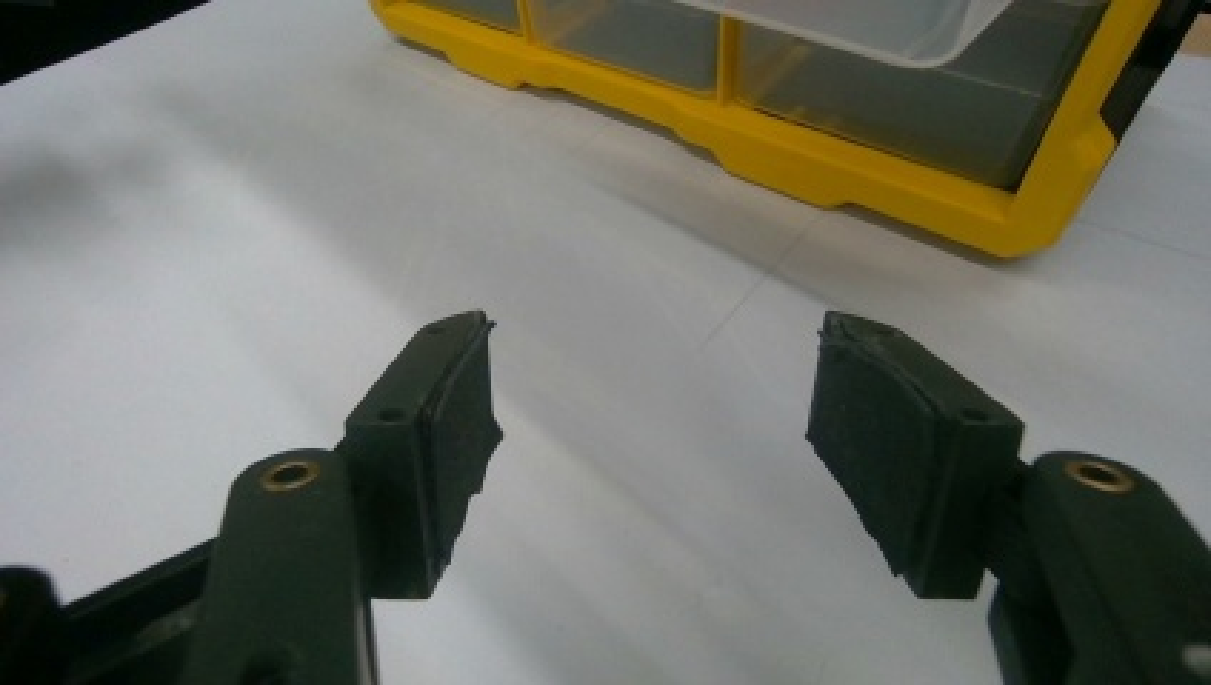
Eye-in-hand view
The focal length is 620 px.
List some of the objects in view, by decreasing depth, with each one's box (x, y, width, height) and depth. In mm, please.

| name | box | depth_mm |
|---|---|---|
| yellow drawer organizer | [371, 0, 794, 257] | 207 |
| clear plastic container | [737, 0, 368, 188] | 203 |

